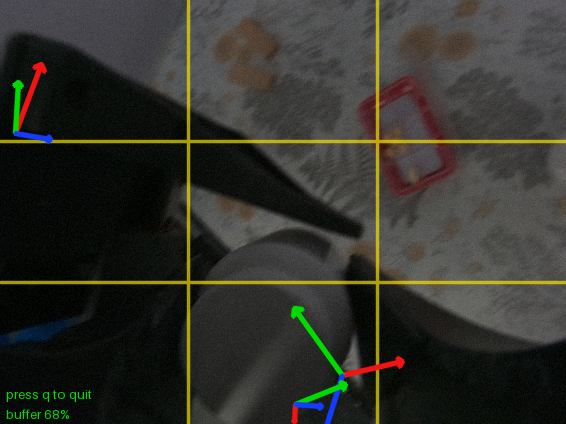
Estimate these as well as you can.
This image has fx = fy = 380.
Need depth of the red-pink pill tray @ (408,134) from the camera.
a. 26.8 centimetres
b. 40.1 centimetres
b
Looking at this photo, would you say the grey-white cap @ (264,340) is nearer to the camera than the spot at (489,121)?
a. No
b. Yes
b
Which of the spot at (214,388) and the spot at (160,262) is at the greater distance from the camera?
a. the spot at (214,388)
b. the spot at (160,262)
b
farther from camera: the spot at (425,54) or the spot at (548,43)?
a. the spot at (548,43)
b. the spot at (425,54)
b
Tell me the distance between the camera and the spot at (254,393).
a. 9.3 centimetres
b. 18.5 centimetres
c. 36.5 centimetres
a
